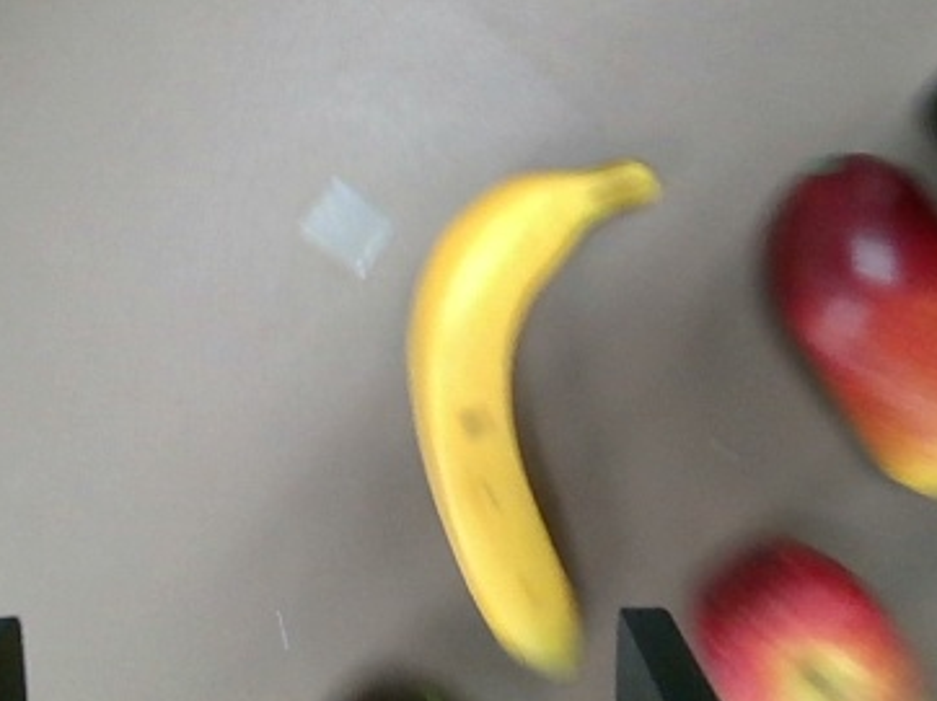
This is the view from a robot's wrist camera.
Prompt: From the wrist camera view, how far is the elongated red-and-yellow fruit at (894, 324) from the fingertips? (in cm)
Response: 24.1 centimetres

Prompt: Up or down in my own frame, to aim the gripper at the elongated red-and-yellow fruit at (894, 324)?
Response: Up

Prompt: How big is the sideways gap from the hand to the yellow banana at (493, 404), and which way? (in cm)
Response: 4.6 centimetres right

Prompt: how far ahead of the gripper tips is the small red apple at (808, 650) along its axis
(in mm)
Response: 159 millimetres

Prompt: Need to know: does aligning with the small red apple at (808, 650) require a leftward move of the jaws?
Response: No

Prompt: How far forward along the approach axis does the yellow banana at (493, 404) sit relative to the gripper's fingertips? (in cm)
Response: 18.7 centimetres

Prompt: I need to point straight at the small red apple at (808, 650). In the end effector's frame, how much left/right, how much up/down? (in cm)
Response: 14.8 centimetres right / 8.2 centimetres down

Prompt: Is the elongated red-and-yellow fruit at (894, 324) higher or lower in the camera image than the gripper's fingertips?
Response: Higher

